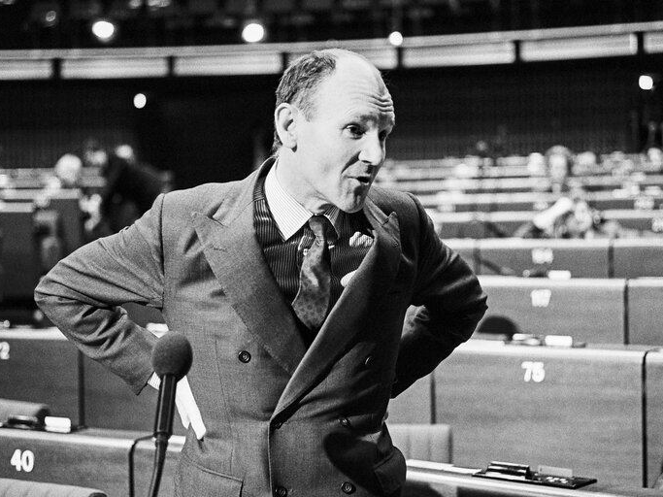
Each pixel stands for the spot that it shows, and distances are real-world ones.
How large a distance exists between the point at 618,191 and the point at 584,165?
3343 millimetres

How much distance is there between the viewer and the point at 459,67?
1410cm

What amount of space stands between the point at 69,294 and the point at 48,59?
1406 centimetres

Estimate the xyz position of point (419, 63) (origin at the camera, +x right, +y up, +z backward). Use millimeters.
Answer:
(1357, 2840, -14035)

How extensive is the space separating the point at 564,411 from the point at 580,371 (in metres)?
0.16

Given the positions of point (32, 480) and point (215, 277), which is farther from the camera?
point (32, 480)

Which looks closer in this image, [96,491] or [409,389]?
[96,491]

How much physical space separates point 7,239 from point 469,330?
22.0ft

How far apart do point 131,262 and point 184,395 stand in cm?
24

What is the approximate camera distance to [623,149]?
52.0 ft

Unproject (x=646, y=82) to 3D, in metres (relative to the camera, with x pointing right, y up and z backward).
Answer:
(5.11, 2.69, -14.84)

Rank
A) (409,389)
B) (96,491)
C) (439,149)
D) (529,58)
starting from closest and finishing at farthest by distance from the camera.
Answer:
(96,491), (409,389), (529,58), (439,149)

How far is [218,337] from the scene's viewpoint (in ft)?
4.73

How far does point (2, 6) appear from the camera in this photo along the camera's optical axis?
50.7 ft

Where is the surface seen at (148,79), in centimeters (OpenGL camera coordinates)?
(-297, 275, -1482)

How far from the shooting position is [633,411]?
2981mm

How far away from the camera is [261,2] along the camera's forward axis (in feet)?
50.6

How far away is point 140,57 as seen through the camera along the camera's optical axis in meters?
14.7

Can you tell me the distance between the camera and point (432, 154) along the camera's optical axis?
17.0 metres

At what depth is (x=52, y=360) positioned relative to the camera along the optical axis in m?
3.79

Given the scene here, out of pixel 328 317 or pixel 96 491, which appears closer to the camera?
pixel 328 317

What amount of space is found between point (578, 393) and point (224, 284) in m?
1.96

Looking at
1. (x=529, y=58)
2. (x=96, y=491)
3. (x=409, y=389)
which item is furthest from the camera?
(x=529, y=58)
